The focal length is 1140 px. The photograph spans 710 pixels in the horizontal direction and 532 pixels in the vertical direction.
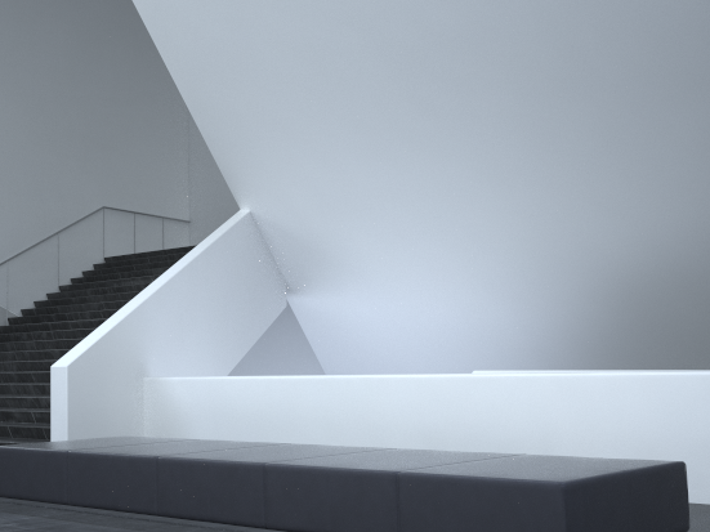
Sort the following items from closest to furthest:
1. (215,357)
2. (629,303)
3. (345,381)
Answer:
(345,381), (629,303), (215,357)

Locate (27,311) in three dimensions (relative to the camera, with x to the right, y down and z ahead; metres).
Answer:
(-6.30, 0.87, 21.71)

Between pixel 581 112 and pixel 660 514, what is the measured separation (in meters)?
5.83

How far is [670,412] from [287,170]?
8.11 meters

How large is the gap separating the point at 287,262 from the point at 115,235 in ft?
22.6

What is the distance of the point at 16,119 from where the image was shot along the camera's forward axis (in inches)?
867

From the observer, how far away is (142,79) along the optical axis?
26006mm

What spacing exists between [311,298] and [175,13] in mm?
6499

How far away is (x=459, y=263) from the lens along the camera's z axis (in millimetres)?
15966

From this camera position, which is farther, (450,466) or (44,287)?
(44,287)

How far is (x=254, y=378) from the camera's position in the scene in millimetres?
13307

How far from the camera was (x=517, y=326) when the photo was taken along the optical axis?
1647 cm

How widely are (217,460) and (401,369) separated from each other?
39.7 ft

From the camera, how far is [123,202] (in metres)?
25.0

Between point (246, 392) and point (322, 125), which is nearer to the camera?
point (246, 392)

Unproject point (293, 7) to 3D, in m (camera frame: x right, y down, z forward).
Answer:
(-0.73, -3.05, 13.37)

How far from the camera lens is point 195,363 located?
16.2 metres

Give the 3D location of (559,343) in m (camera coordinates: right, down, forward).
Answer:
(2.84, 1.07, 16.15)

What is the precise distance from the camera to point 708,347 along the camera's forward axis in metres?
14.2

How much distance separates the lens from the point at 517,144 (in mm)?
13066

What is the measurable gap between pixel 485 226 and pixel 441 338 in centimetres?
376

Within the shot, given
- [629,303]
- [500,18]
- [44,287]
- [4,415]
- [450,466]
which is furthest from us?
[44,287]

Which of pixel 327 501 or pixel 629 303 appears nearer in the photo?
pixel 327 501
